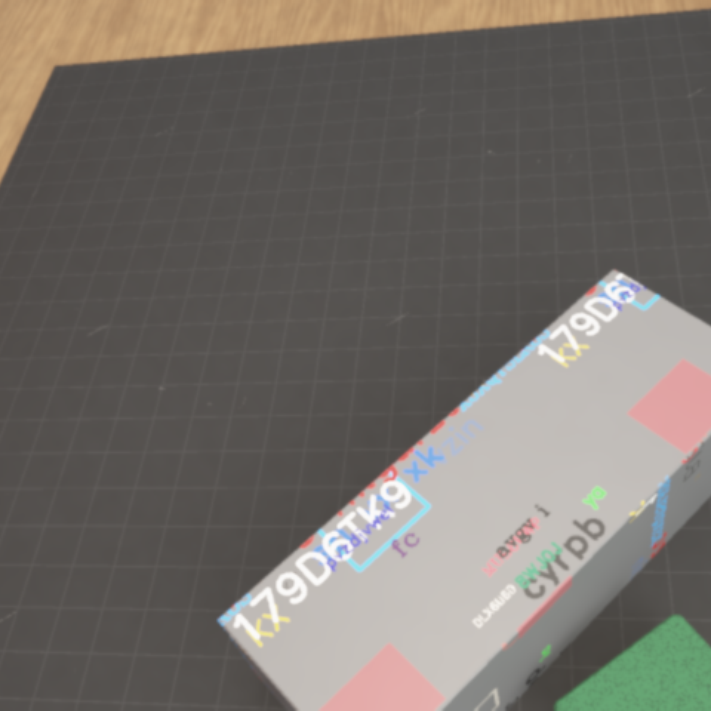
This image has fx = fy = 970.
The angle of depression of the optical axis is 51 deg.
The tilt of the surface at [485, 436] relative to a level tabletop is 0 deg.
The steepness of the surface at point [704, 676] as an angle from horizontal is 0 deg.
